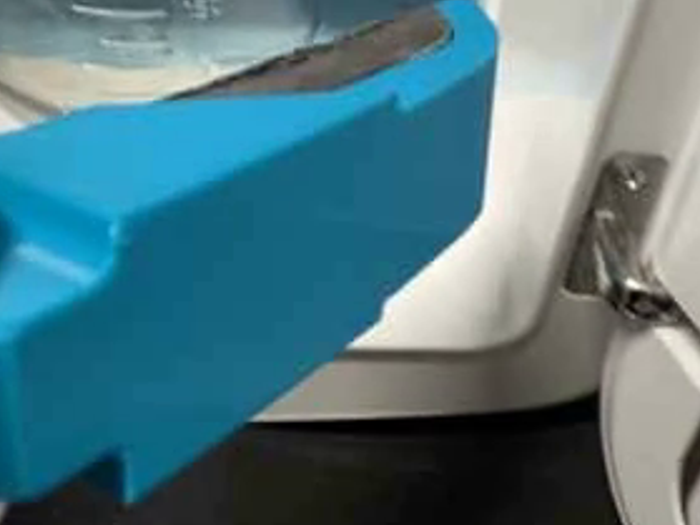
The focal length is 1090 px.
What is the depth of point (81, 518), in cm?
20.8
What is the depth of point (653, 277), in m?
0.186
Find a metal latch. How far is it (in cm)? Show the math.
Pixel: (610, 270)
Endpoints: (608, 163), (626, 315)
Size in pixels = √((626 − 608)² + (315 − 163)²) = 153 px
Real size ≈ 2.7 cm
Depth = focal length × real size / size in pixels = 1090 × 2.7 / 153 = 19.2 cm
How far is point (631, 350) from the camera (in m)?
0.198
